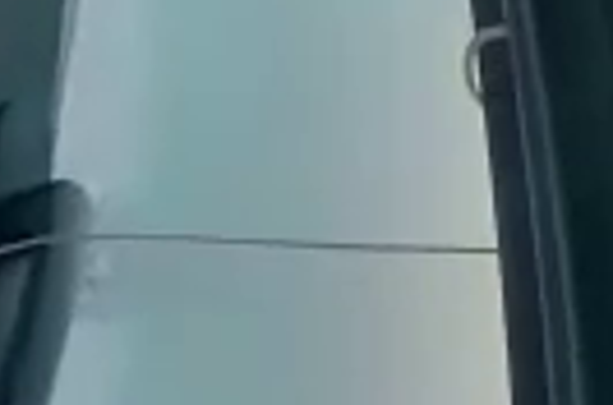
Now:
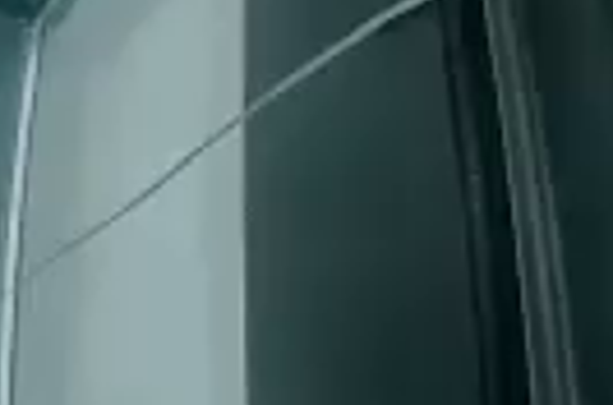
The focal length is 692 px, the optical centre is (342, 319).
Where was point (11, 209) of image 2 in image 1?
out of view
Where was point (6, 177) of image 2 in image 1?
out of view
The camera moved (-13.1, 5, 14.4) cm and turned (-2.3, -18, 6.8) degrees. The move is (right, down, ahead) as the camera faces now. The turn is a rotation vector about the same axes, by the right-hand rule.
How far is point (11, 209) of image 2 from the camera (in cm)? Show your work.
In image 1: out of view, so can't triangulate
Depth ≈ 71.8 cm
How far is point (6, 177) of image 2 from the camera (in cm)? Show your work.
In image 1: out of view, so can't triangulate
Depth ≈ 72.1 cm
